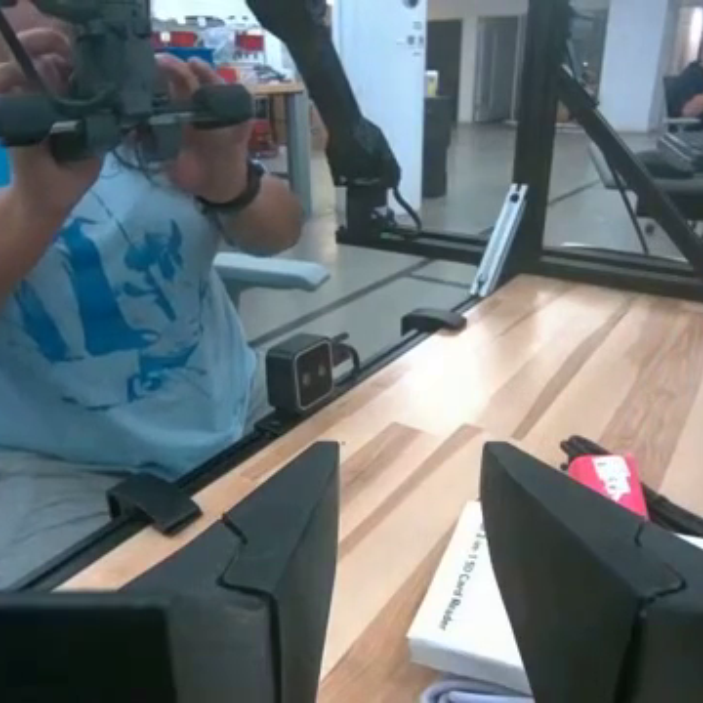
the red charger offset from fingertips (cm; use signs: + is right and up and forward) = (12.2, -11.8, 19.0)
